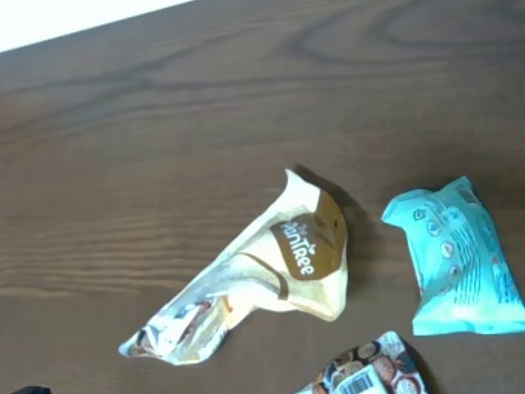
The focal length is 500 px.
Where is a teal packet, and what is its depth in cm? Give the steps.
Position in the image: (461, 263)
Edge pixels: (434, 192), (474, 332)
Apparent span = sqrt((474 - 434)**2 + (332 - 192)**2) = 146 px
Real span ~ 10.3 cm
Depth = focal length * real span / apparent span = 500 * 10.3 / 146 = 35.3 cm
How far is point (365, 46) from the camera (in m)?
0.48
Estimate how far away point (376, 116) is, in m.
0.45
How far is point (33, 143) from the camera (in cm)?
60.1
